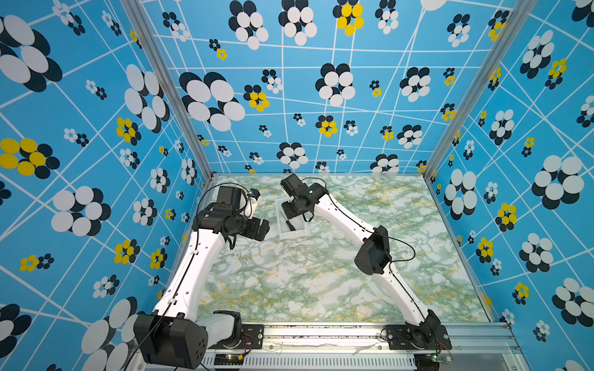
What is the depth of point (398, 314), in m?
0.80
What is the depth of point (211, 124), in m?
1.04
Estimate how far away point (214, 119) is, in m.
1.01
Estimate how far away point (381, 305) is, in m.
0.82
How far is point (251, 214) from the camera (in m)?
0.67
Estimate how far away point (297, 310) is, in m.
0.81
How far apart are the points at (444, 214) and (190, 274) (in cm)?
113.0
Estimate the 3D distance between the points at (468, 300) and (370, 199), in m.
0.54
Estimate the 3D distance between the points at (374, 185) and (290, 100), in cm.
59.6
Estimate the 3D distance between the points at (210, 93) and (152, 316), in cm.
83.1
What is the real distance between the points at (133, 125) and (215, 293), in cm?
63.9
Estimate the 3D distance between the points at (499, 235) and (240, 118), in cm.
111.2
